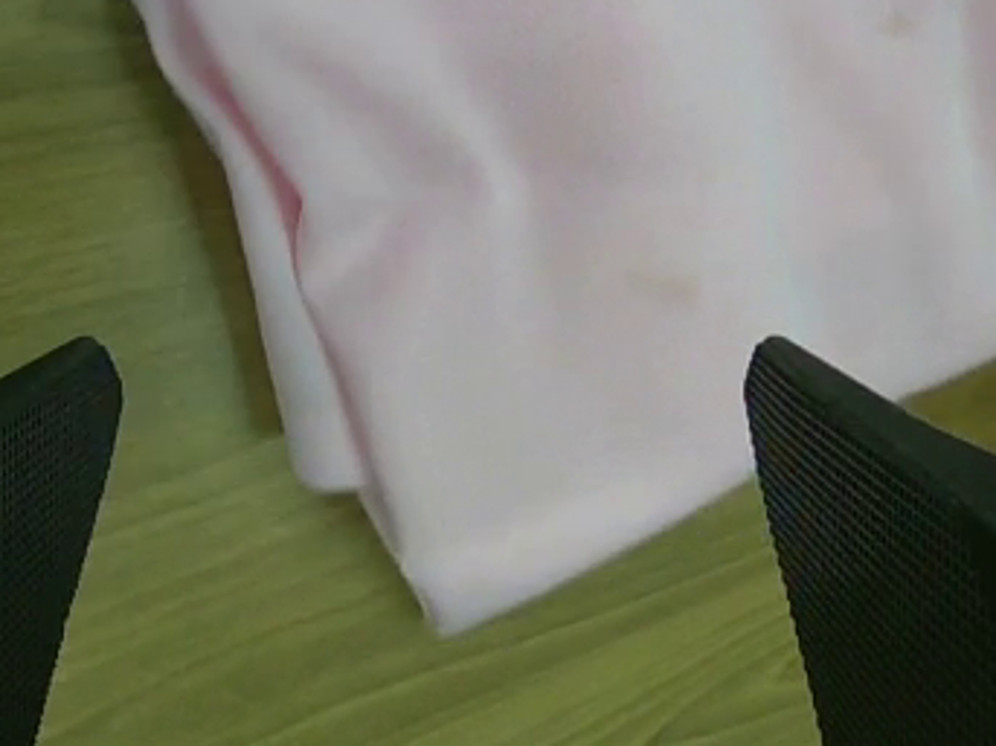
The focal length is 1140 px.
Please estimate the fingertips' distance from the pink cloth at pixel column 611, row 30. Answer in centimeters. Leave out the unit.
9.4
